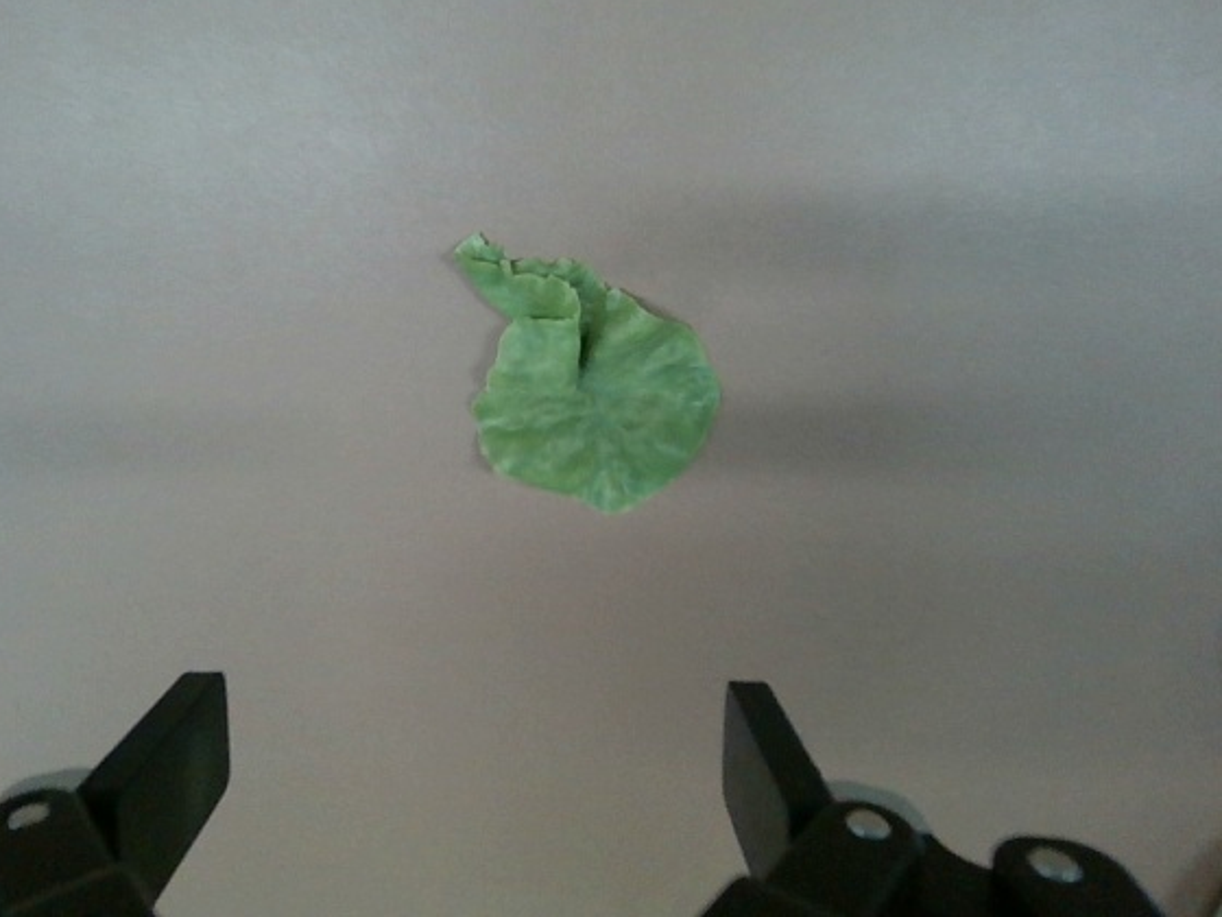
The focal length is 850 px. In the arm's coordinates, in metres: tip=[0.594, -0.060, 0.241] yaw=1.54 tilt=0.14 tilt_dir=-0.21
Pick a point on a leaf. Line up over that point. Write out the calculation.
Leaf: pixel (594, 409)
Spot straight below the gripper: (521, 412)
Gap right in the image ≈ 0.035 m
Gap up in the image ≈ 0.001 m
Image right, in the arm's axes = (cos(yaw), sin(yaw)) = (cos(1.54), sin(1.54)) = (0.031, 1.000)
Image up, in the arm's axes = (-sin(yaw), cos(yaw)) = (-1.000, 0.031)
Move = gap right · image right + gap up · image up = 0.035 · (0.031, 1.000) + 0.001 · (-1.000, 0.031) = (0.000, 0.035) m
Target = tip + move = (0.594, -0.060) + (0.000, 0.035) = (0.594, -0.025) m
Length of the move = √(0.000² + 0.035²) = 0.035 m
Lined up already (within 0.02 m)? 0.035 ≥ 0.02, so no
